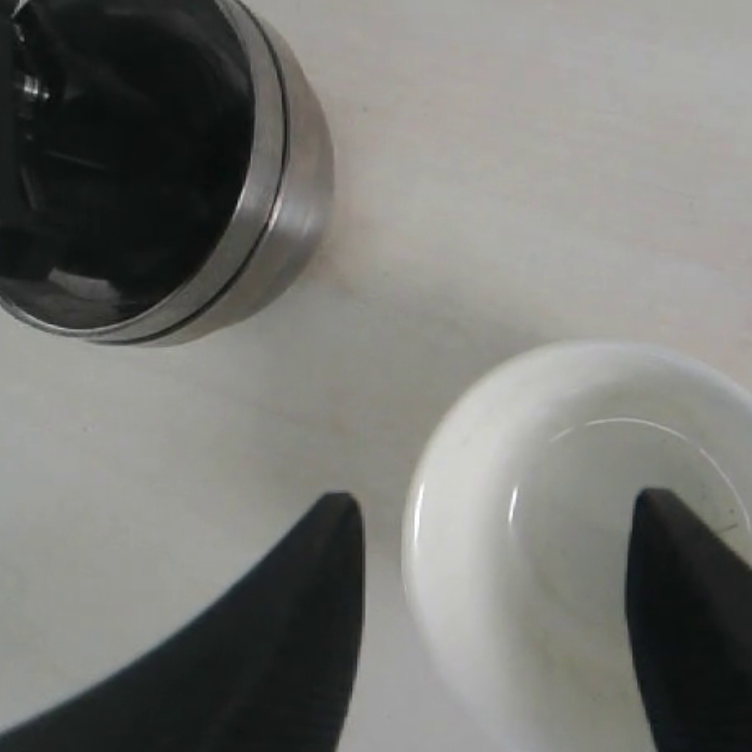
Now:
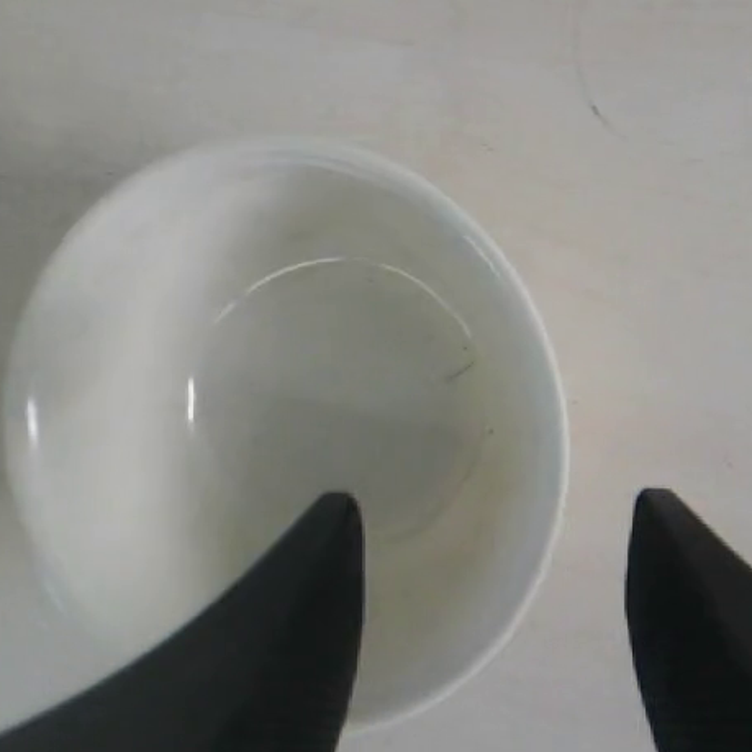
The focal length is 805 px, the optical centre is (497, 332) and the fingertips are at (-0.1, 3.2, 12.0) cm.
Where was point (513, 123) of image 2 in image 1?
out of view
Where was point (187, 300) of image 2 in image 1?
[530, 431]
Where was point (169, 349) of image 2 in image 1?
[507, 463]
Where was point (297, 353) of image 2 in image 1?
[597, 484]
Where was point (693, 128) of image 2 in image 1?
out of view
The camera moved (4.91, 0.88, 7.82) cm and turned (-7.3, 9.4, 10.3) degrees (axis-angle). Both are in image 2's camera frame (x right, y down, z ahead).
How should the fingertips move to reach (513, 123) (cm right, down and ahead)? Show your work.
In image 1: out of view, so can't triangulate
Depth by eye ≈ 21.6 cm
Right of the camera = (x - centre x) * depth / focal length = (513 - 497) * 21.6 / 805 = 0.4 cm
Down from the camera = (y - centre y) * depth / focal length = (123 - 332) * 21.6 / 805 = -5.6 cm
From the fingertips = (right, down, depth) - fingertips = (0.4, -5.6, 21.6) - (-0.1, 3.2, 12.0) = (0.5, -8.8, 9.6) cm
Would the fingertips close on that exact spot? no
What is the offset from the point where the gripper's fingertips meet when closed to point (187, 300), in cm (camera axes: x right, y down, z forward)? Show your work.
In image 1: (530, 431)
Lens distortion: small
Without the rotation = (530, 431) rotated by (7.3, -9.4, -10.3) degrees = (406, 333)
Disparity in x = 406 - 187 = 219 px
Pixels from centre = 406 - 497 = -91 px
Depth = (focal length * move right - pixels from centre * move ahead) / disparity = (805 * 4.91 - (-91) * 7.82) / 219 = (3952.55 - (-711.62)) / 219 = 4664.17 / 219 = 21.3 cm
Right of the camera = (x - centre x) * depth / focal length = (187 - 497) * 21.3 / 805 = -8.2 cm
Down from the camera = (y - centre y) * depth / focal length = (300 - 332) * 21.3 / 805 = -0.8 cm
From the fingertips = (right, down, depth) - fingertips = (-8.2, -0.8, 21.3) - (-0.1, 3.2, 12.0) = (-8.1, -4.0, 9.3) cm
Would the fingertips close on that exact spot? no
